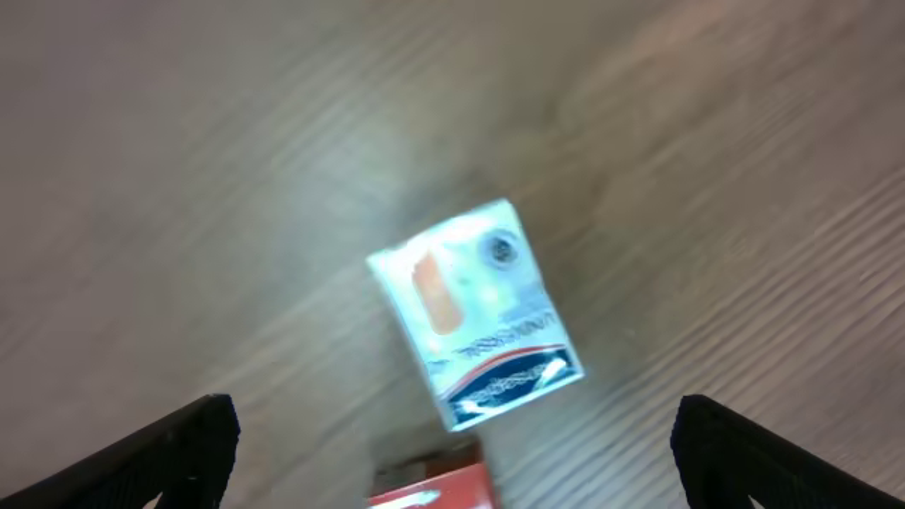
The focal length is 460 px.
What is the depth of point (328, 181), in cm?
27.4
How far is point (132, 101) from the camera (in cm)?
26.6
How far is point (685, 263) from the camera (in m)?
0.285
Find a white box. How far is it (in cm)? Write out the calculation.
Position in the image: (474, 311)
Edges: (436, 225), (518, 406)
Size in pixels = √((518 − 436)² + (406 − 225)²) = 199 px
Physical size ≈ 10.9 cm
Depth = focal length × physical size / size in pixels = 460 × 10.9 / 199 = 25.2 cm
